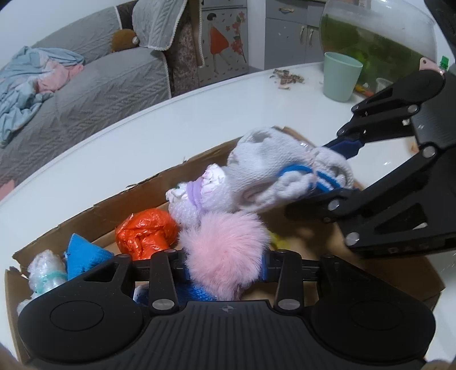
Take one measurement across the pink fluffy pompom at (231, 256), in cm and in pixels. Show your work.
Real span ≈ 4.1 cm
Edges: (186, 256), (262, 256)
Span in pixels = 262 - 186 = 76 px
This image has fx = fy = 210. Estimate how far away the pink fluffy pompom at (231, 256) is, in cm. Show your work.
Depth = focal length · real span / span in pixels = 210 · 4.1 / 76 = 11.3 cm
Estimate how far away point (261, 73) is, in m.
0.408
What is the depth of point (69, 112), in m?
0.687
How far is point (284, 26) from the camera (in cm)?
96.5
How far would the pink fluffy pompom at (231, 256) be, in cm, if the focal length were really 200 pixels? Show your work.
Depth = focal length · real span / span in pixels = 200 · 4.1 / 76 = 10.8 cm
